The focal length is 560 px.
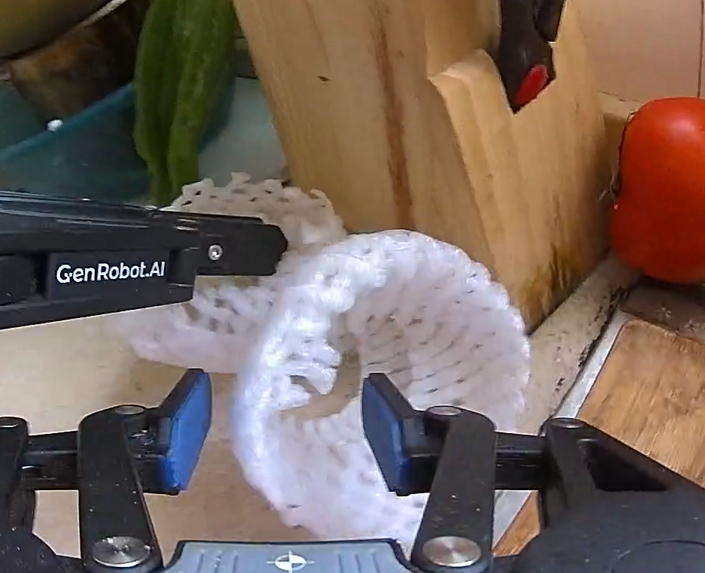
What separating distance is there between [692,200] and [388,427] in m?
0.17

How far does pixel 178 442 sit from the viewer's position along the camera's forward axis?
0.10 metres

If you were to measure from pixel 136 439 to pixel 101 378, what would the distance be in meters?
0.22

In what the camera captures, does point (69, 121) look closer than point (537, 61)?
No

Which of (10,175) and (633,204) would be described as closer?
(633,204)

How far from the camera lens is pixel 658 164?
0.656 ft

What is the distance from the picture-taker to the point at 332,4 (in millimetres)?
185

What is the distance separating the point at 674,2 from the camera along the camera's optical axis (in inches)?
8.04

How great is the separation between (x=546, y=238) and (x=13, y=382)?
31.2 cm

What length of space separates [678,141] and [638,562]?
19.1 cm

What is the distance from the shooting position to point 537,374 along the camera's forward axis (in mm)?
227

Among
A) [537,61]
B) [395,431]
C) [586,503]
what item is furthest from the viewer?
[537,61]

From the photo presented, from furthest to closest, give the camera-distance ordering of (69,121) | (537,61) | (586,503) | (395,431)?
1. (69,121)
2. (537,61)
3. (395,431)
4. (586,503)

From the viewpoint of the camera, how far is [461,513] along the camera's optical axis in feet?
0.23

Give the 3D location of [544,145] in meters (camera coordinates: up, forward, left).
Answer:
(0.055, 0.210, -0.077)

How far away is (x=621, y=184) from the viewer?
0.22 meters

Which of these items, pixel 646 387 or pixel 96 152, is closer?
pixel 646 387

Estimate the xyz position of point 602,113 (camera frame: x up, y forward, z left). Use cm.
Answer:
(7.7, 23.2, -11.6)

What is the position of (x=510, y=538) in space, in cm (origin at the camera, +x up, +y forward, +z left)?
(-8.4, 16.9, -5.4)

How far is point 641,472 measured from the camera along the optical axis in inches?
3.04

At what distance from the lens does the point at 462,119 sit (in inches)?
7.28

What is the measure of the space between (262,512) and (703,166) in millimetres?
224

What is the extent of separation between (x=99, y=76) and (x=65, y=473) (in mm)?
333
